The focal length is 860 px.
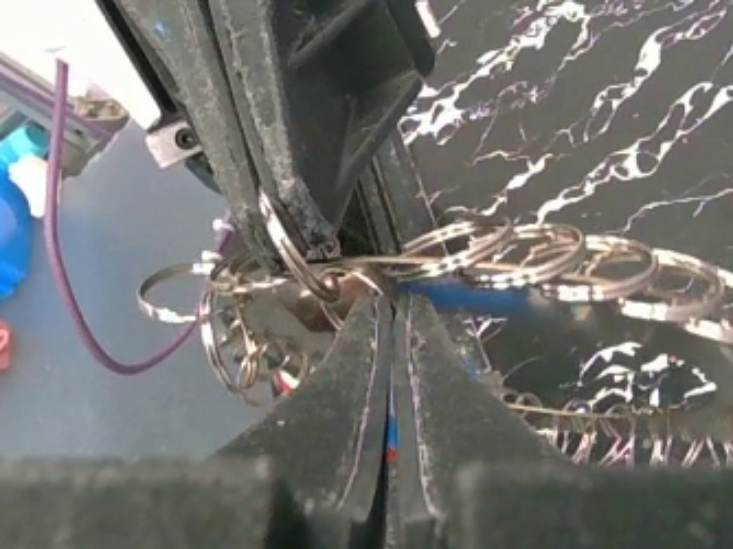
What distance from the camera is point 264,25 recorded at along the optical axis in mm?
146

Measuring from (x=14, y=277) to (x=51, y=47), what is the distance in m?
0.43

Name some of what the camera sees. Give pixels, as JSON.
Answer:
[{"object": "blue key", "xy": [464, 293]}, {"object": "keyring", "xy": [692, 286]}]

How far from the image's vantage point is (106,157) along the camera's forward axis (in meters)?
0.89

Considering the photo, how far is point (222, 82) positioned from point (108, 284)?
2.197 ft

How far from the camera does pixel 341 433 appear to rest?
0.287 feet

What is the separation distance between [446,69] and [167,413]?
13.07 inches

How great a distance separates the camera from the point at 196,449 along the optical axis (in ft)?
2.06

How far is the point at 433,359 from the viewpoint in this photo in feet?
0.36

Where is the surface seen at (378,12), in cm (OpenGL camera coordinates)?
(0.3, 5.9, -19.1)

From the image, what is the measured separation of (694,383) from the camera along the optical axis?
1.408 ft

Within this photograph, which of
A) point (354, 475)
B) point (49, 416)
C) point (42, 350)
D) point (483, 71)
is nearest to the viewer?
point (354, 475)

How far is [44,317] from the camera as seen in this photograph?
82.7 cm

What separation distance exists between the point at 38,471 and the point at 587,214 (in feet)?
1.63

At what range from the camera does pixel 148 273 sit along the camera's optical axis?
756mm

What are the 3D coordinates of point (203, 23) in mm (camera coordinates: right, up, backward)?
(-29, 45, -152)

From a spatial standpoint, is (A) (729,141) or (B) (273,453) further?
(A) (729,141)
